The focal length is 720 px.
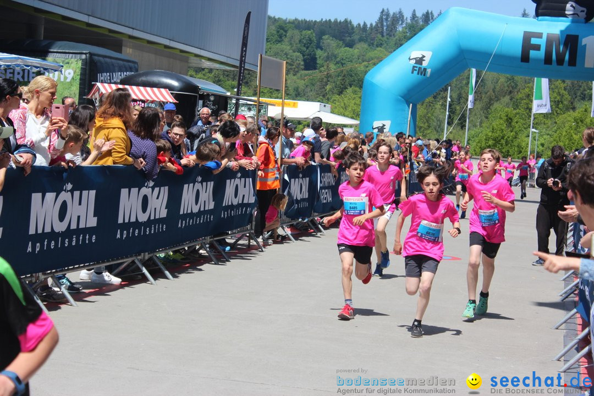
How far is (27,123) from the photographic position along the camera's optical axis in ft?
22.9

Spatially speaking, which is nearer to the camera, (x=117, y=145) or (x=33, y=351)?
(x=33, y=351)

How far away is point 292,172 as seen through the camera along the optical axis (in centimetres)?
1338

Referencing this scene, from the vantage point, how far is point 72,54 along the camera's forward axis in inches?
737

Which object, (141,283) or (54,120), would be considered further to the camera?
(141,283)

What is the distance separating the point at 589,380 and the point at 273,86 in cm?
837

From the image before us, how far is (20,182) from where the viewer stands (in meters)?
6.40

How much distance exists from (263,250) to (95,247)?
4481mm

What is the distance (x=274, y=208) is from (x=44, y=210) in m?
6.02

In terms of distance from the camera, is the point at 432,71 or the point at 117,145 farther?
the point at 432,71

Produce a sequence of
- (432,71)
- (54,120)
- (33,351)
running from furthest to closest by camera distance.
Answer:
(432,71)
(54,120)
(33,351)

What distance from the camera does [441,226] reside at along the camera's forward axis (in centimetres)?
734

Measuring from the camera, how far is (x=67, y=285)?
7.72m

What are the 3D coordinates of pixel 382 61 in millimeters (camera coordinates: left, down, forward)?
(-3023, -4811, 25375)

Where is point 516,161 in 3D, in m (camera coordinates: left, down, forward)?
(-15.54, -2.55, 50.91)

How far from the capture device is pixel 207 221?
10.3m

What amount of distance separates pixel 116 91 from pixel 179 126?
2032 mm

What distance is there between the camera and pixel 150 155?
8.37 metres

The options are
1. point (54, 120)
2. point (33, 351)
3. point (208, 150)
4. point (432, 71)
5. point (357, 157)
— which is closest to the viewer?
point (33, 351)

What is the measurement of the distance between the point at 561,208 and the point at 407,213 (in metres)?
5.30

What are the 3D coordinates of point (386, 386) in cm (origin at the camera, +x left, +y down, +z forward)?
(-66, 140, 532)

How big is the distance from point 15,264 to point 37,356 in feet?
14.9

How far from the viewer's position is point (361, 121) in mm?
26000
